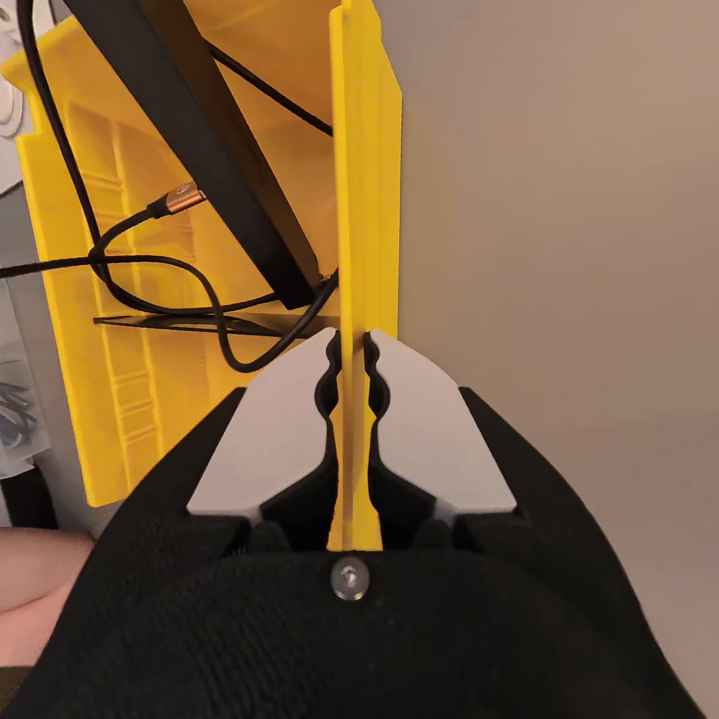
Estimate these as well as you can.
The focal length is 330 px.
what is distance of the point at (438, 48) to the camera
It's 174 millimetres away.
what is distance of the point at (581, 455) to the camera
It's 190 millimetres away.
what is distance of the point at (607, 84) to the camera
It's 150 millimetres away.
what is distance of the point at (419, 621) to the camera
It's 47 millimetres away.
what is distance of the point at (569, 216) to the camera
It's 167 millimetres away.
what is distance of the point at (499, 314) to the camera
It's 192 millimetres away.
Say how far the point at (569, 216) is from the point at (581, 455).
Roughly 132 millimetres.
